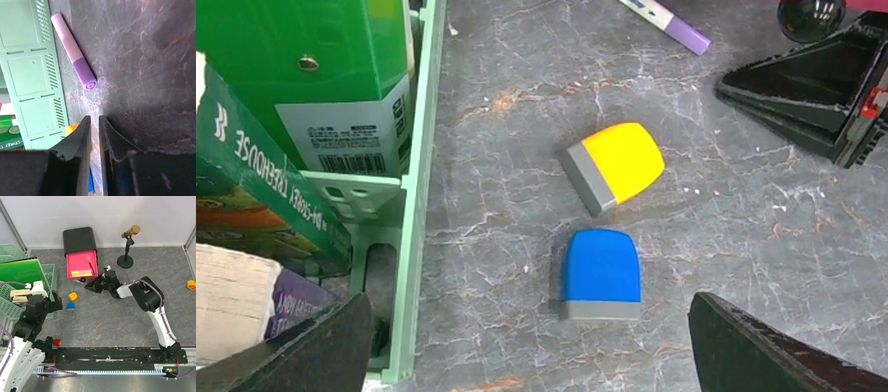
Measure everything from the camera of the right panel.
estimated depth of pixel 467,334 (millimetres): 306
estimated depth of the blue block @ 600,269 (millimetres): 307
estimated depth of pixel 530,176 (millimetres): 339
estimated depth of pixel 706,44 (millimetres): 377
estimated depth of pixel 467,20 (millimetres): 361
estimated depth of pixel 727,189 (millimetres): 360
